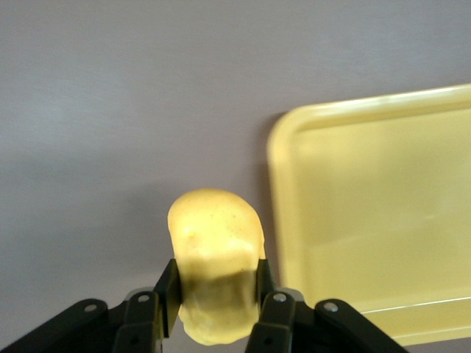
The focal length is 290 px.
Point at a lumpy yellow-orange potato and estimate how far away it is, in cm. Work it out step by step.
Location: (216, 233)
Edges: (179, 270), (258, 260)
Apparent size = √((258 - 179)² + (270 - 260)²) = 80 px
Actual size ≈ 4.1 cm
Depth = focal length × actual size / apparent size = 290 × 4.1 / 80 = 14.9 cm
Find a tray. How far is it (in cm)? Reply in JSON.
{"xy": [370, 173], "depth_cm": 27.5}
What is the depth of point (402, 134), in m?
0.27
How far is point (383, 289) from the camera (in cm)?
30.7
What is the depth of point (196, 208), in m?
0.15
